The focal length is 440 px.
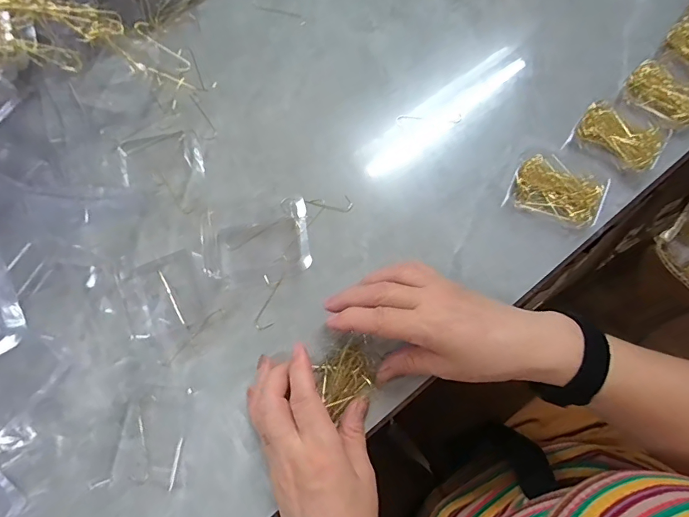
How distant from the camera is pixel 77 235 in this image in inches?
16.62

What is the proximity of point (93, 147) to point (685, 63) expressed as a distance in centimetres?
58.9

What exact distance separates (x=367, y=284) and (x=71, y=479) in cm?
26.7

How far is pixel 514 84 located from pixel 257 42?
0.27 meters

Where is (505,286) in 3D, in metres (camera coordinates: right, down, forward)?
(0.138, 0.024, 0.365)

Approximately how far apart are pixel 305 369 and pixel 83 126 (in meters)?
0.33

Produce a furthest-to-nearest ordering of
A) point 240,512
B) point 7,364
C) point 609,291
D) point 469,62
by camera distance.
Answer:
point 609,291 → point 469,62 → point 7,364 → point 240,512

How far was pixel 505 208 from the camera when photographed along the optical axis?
385 millimetres

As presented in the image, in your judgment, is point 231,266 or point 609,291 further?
point 609,291

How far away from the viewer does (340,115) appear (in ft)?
1.42

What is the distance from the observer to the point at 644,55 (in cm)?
41.1

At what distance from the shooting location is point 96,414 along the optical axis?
0.37 metres

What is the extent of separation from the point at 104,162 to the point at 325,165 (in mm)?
207

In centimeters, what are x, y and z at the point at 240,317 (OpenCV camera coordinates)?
(-8.6, 4.9, 38.1)

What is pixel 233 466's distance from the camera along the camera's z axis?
35.0 centimetres

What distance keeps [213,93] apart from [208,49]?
0.06 metres

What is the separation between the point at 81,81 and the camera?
1.507 ft

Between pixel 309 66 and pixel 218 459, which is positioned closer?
pixel 218 459

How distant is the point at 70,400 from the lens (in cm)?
37.4

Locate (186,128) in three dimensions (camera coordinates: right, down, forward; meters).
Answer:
(-0.152, -0.127, 0.451)

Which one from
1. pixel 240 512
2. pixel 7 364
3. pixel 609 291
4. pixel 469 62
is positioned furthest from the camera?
pixel 609 291

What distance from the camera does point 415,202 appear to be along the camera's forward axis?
1.302 ft
